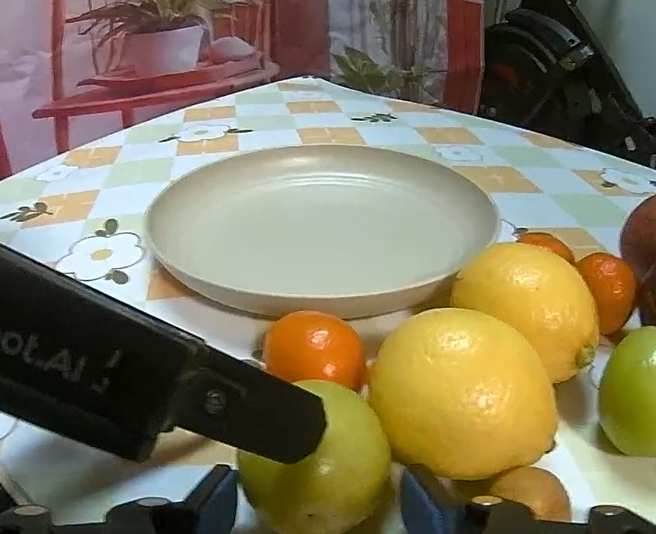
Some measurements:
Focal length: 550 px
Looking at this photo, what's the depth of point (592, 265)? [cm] 24.5cm, roughly.
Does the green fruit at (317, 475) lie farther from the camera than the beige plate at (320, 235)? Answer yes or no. no
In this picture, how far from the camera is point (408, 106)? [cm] It's about 61.0cm away.
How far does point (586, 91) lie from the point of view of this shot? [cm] Looks like 112.7cm.
